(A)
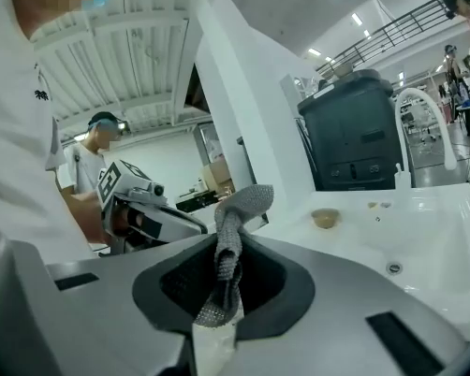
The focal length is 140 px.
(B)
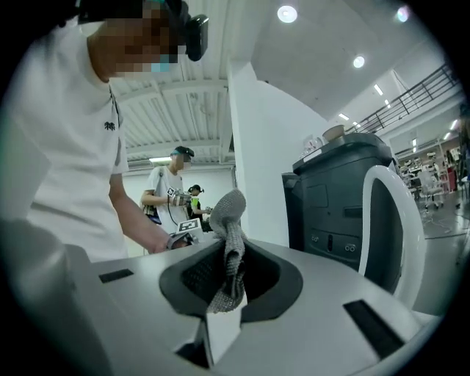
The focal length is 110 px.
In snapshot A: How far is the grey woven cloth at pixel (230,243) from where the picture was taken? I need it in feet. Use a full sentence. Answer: The depth at the grey woven cloth at pixel (230,243) is 0.3 ft.
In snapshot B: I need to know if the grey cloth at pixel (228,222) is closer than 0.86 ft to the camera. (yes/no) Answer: yes
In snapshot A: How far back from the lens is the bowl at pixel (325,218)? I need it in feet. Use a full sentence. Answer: The distance between the lens and the bowl at pixel (325,218) is 1.8 ft.
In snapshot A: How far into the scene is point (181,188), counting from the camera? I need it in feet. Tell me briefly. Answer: The z-distance from the camera to point (181,188) is 10.8 ft.
